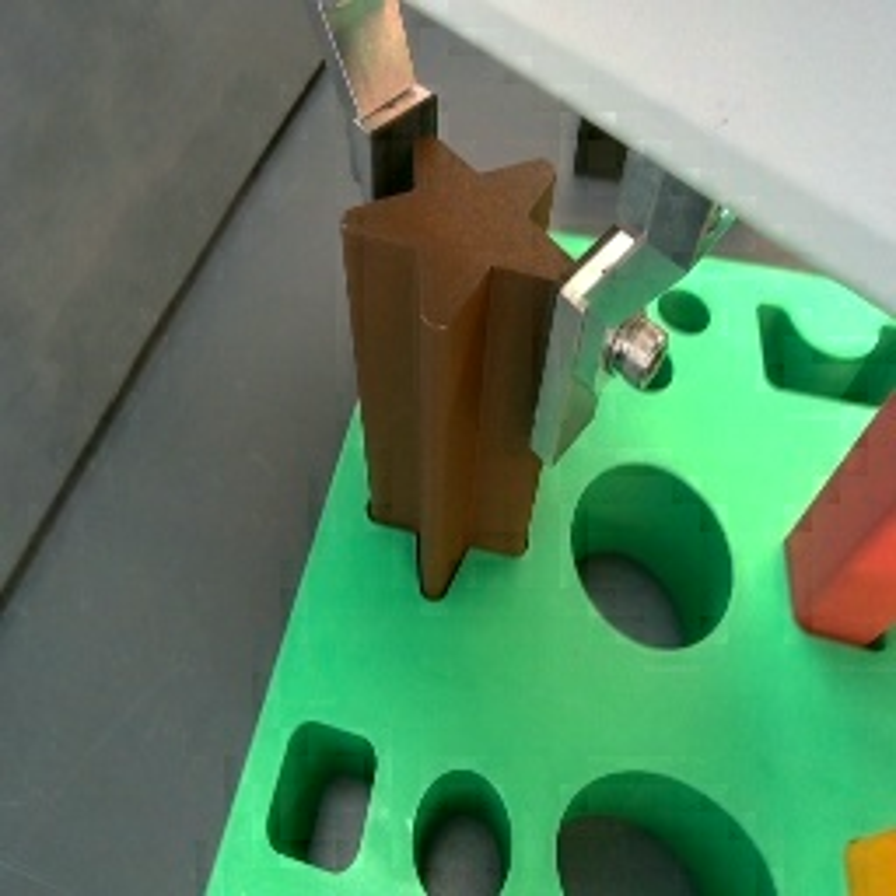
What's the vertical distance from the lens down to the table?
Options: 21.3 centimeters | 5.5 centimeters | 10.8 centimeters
21.3 centimeters
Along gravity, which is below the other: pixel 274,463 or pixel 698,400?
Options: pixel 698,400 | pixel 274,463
pixel 274,463
